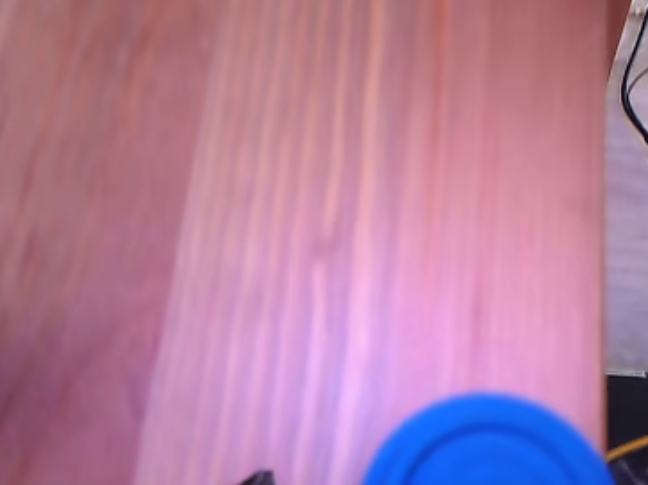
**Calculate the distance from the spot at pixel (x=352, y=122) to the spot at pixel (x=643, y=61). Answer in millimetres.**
Approx. 1010 millimeters

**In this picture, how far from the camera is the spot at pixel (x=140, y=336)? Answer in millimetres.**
Approx. 158 millimeters

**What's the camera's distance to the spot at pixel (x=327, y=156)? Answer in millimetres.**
Approx. 172 millimeters

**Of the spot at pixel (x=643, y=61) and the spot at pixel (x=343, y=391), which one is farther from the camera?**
The spot at pixel (x=643, y=61)

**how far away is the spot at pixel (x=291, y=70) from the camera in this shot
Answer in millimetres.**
Approx. 180 millimeters

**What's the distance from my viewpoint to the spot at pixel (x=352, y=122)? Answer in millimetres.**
Approx. 174 millimeters

